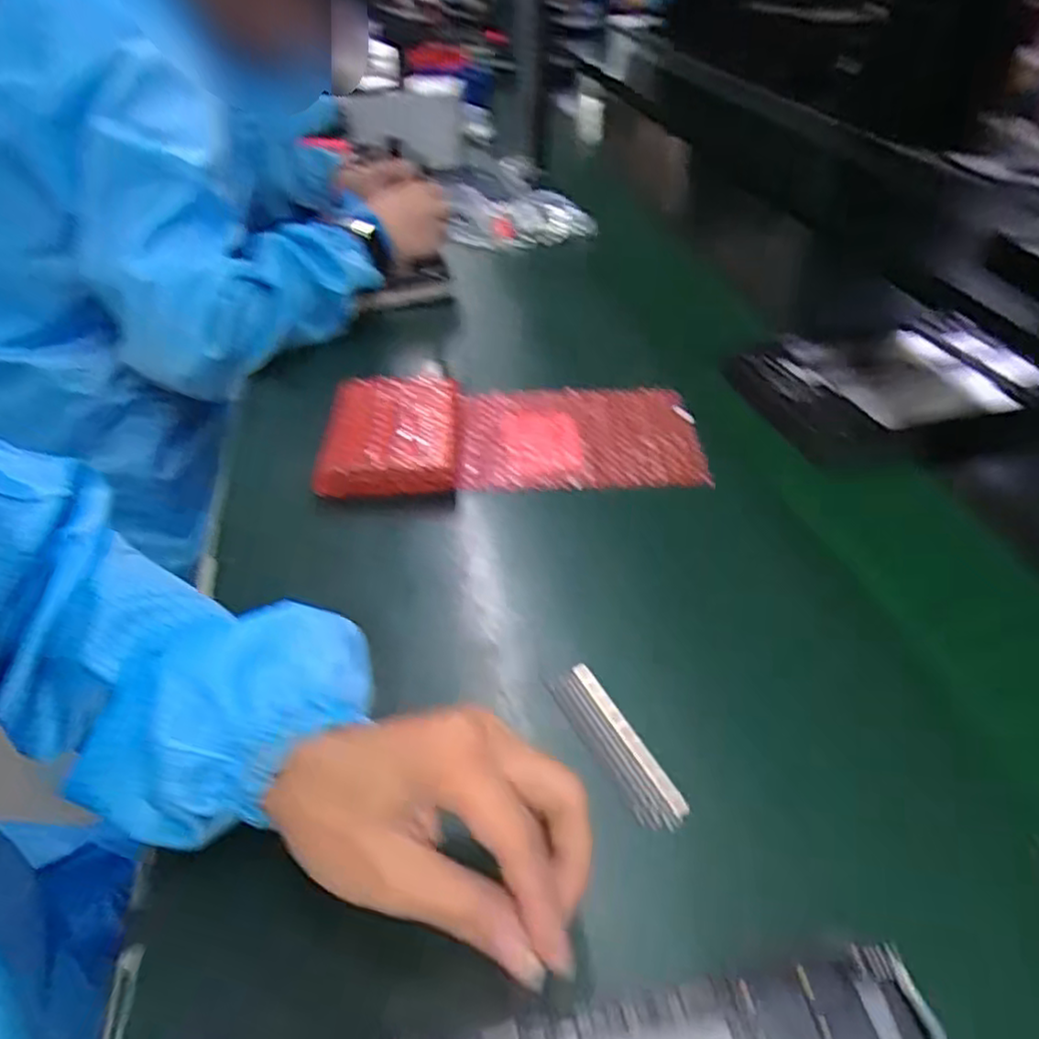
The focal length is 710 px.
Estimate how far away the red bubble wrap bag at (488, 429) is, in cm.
52.3
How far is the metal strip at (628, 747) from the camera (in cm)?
34.4
